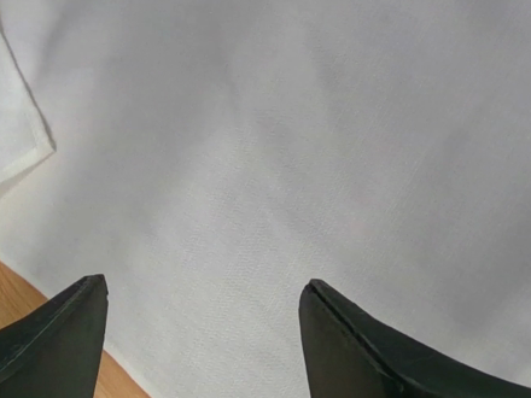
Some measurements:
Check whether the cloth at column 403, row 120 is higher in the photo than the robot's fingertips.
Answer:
yes
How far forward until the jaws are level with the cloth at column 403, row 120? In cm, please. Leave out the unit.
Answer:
12.2
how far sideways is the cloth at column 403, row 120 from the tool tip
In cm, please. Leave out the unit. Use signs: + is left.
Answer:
-10.0
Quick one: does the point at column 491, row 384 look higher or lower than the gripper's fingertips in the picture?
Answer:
lower
